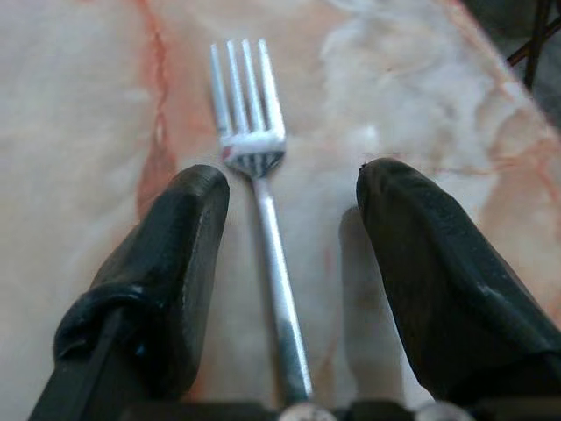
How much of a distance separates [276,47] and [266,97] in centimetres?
2.9

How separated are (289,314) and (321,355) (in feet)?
0.04

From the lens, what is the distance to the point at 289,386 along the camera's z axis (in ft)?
0.28

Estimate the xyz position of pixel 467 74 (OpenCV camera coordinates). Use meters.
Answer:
(0.080, -0.056, 0.147)

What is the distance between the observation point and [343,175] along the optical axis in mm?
119

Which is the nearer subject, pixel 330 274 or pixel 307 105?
pixel 330 274

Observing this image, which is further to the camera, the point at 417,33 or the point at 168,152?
the point at 417,33

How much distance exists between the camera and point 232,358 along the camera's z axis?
0.09m

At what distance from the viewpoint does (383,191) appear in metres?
0.09

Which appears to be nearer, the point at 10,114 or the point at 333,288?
the point at 333,288

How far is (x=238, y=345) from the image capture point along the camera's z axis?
90mm

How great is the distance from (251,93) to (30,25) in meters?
0.11

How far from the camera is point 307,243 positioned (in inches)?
4.11

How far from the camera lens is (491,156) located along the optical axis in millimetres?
126

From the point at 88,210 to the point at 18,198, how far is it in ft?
0.08

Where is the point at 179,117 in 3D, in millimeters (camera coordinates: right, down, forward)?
(-36, -32, 129)

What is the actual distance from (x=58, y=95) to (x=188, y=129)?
53 mm

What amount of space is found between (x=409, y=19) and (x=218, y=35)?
0.297ft

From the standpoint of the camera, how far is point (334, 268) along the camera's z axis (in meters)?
0.10

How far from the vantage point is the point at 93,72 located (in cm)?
13.8

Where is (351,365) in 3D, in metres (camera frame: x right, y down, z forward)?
(0.019, 0.040, 0.088)
